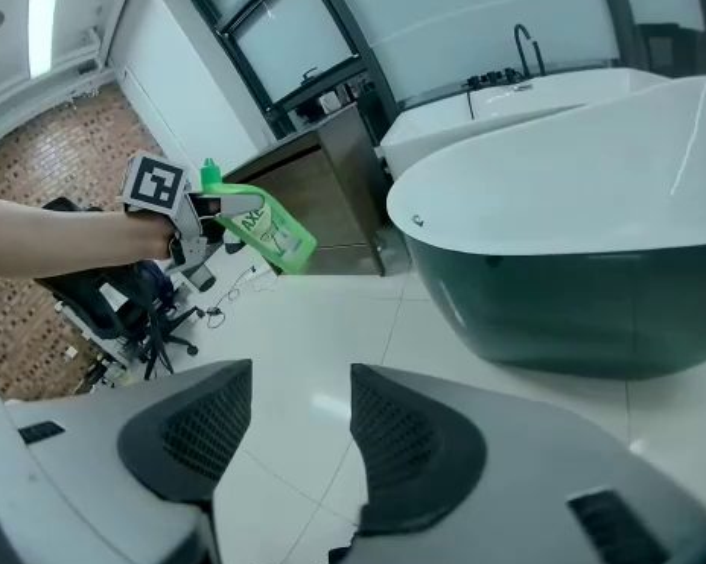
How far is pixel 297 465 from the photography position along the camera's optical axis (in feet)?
2.042

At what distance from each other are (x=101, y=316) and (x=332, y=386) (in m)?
1.214

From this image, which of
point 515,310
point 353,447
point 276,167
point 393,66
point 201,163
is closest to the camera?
point 515,310

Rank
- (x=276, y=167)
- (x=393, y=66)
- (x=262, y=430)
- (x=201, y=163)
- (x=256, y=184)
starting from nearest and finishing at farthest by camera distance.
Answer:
(x=262, y=430), (x=276, y=167), (x=256, y=184), (x=393, y=66), (x=201, y=163)

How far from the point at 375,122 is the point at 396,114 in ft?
0.560

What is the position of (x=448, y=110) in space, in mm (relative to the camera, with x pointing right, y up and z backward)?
(572, 923, -1071)

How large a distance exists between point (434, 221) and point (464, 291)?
0.847 feet

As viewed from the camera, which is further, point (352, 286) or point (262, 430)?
point (352, 286)

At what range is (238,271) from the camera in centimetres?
176.9

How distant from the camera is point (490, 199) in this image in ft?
2.175

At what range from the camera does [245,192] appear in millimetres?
286

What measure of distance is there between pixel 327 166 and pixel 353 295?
0.594 metres

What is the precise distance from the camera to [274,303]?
4.179 feet

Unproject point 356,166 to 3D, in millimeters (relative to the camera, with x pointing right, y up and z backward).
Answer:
(29, 486, -909)

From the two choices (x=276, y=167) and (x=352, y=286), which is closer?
(x=276, y=167)

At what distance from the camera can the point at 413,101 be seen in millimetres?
1223

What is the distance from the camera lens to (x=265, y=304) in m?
1.296

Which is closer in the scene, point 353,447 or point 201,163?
point 353,447

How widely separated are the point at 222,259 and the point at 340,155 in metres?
1.874

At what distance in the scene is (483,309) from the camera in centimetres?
45.7

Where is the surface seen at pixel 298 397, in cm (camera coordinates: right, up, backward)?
(-18.6, -43.5, -80.7)

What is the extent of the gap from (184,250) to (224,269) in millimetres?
1926

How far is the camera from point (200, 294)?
5.673 ft
